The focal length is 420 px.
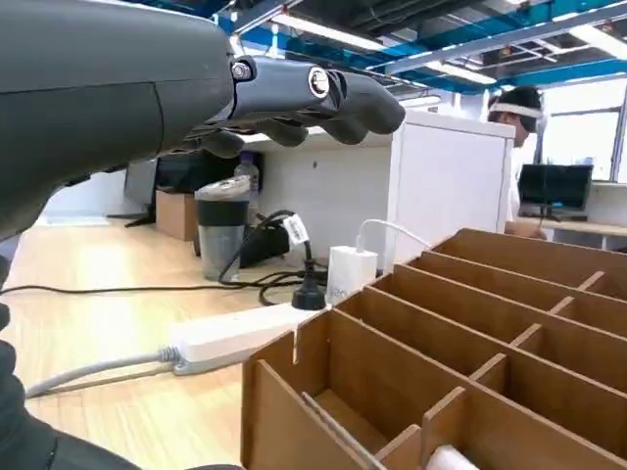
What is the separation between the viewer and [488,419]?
154 mm

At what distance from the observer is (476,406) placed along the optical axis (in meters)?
0.158

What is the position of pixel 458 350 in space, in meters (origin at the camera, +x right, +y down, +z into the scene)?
(0.066, 0.053, 0.194)

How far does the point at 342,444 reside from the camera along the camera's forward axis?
15.0 cm

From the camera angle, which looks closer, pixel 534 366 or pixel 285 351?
pixel 534 366

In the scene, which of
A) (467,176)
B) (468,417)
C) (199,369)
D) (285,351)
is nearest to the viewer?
(468,417)

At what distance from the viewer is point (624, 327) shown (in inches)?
6.96

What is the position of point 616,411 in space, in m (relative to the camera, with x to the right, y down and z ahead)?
(0.098, 0.058, 0.139)

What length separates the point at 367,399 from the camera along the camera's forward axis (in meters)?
0.215

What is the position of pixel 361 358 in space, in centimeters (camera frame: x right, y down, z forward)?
(2.5, 6.4, 21.8)

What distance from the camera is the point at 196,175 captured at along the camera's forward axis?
3.506 ft

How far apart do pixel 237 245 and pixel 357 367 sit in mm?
401

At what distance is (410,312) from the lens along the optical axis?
0.219 m

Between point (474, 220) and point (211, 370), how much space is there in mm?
349

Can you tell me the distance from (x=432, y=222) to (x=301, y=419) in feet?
1.127

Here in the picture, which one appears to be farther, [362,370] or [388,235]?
[388,235]

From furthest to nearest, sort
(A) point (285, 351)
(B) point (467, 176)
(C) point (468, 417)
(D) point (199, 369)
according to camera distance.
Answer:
1. (B) point (467, 176)
2. (D) point (199, 369)
3. (A) point (285, 351)
4. (C) point (468, 417)

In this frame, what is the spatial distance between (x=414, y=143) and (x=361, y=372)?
0.941ft

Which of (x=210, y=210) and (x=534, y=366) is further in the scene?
(x=210, y=210)

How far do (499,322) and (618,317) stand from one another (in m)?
0.046

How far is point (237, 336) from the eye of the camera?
351 mm

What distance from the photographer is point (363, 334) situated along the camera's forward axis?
8.54 inches

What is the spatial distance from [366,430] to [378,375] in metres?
0.030
